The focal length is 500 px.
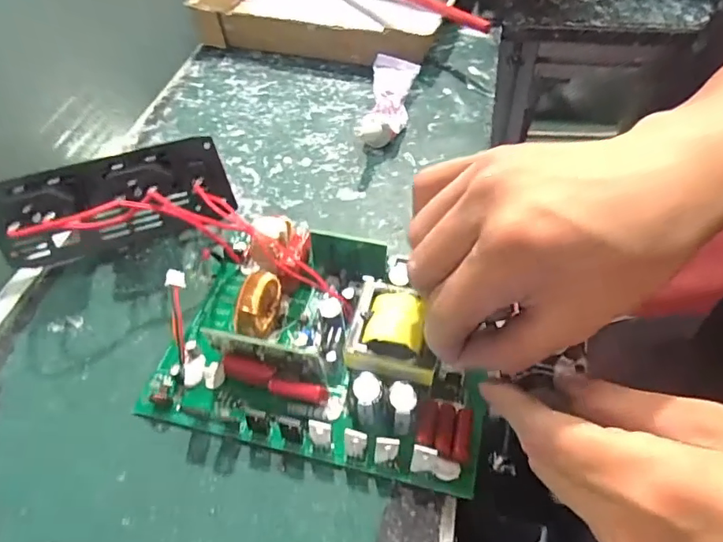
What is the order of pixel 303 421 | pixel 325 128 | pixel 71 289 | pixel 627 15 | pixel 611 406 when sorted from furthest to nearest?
1. pixel 627 15
2. pixel 325 128
3. pixel 71 289
4. pixel 303 421
5. pixel 611 406

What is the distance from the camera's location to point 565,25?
19.13 inches

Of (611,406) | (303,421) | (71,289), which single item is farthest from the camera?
(71,289)

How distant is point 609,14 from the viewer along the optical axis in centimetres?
48.1

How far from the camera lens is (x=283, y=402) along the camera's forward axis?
25.1 cm

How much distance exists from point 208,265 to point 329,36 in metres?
0.253

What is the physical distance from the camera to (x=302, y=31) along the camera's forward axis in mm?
454

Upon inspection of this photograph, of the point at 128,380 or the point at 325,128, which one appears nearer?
the point at 128,380

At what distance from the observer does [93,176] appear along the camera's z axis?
30.6cm

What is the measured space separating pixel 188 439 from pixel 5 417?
9.7 cm

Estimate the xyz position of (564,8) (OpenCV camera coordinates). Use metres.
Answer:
(0.201, -0.259, 0.497)

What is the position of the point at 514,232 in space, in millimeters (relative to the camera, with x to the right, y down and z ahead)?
(53, -13, 174)

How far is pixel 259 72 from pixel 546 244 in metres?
0.379

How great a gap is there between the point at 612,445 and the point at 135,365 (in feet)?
0.766

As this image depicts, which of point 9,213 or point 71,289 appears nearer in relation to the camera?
point 9,213

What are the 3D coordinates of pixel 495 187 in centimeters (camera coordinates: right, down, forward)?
(4.9, -3.1, 18.4)

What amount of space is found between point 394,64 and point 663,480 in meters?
0.361

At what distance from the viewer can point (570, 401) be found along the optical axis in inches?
8.50

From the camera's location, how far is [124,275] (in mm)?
318

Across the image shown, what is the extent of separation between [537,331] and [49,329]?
267mm

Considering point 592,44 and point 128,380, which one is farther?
point 592,44

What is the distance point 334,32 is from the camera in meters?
0.442

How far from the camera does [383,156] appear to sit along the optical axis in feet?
1.247
